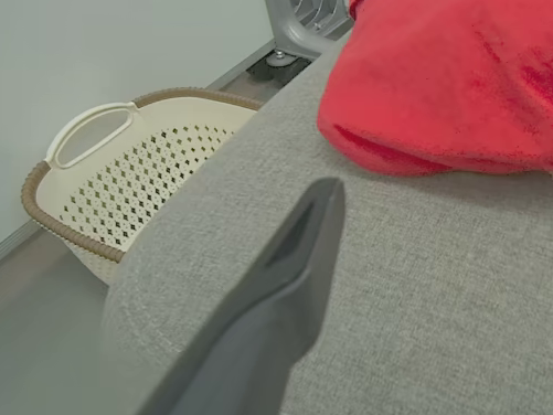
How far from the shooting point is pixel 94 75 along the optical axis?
0.690 m

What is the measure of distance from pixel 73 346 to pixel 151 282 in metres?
0.444

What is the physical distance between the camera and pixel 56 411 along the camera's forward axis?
602 millimetres

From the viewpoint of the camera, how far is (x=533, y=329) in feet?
0.557

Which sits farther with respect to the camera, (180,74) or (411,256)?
(180,74)

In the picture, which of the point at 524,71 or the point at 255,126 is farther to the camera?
the point at 255,126

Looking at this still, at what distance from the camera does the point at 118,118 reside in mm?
722

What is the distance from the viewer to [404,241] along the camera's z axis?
20.7 cm

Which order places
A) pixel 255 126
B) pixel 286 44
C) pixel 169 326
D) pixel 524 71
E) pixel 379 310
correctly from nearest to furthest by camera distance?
pixel 524 71
pixel 379 310
pixel 169 326
pixel 255 126
pixel 286 44

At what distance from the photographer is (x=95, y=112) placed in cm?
68.8

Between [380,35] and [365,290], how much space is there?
0.109m

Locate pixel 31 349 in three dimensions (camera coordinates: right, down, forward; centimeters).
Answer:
(-24.9, 14.7, 66.2)

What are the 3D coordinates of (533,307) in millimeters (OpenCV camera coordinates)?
(88, 36, 174)

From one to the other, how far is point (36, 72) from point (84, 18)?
7.9 centimetres

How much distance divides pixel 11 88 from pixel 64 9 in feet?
0.327

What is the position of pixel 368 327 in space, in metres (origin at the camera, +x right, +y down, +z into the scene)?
(0.032, 0.043, 0.194)

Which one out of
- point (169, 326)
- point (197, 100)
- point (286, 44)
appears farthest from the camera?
point (286, 44)

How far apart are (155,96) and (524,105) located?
1.973ft

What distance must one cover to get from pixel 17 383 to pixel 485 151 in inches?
23.30

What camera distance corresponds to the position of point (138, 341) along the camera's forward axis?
0.780 feet

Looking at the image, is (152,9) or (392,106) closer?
(392,106)

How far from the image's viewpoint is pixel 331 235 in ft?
0.317

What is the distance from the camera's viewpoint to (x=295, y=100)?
0.305m
